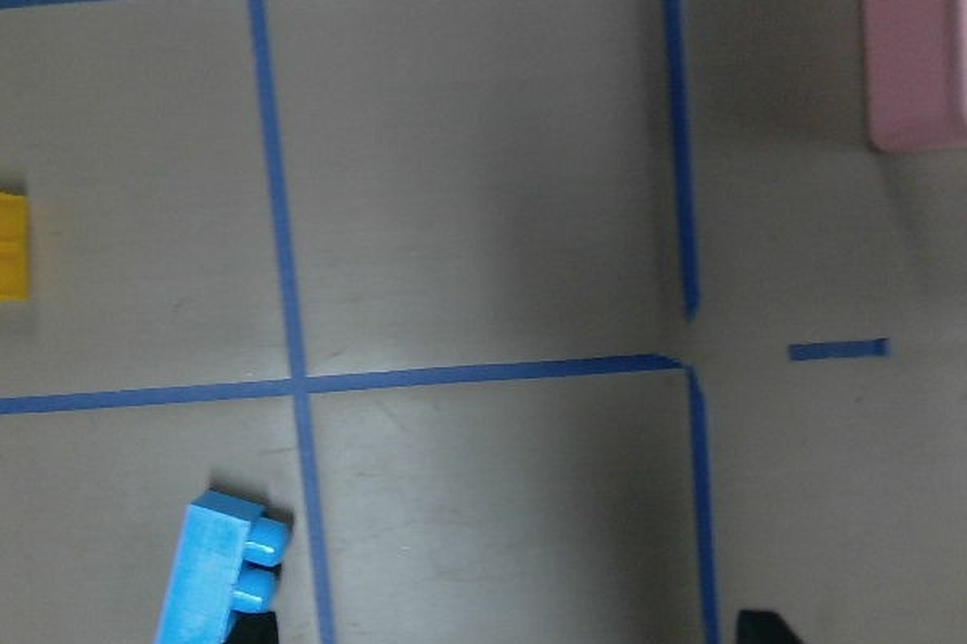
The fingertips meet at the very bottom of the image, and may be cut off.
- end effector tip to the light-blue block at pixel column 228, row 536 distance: 31.5 cm.
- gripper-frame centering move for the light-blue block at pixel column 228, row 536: 14.5 cm to the left / 7.9 cm down.
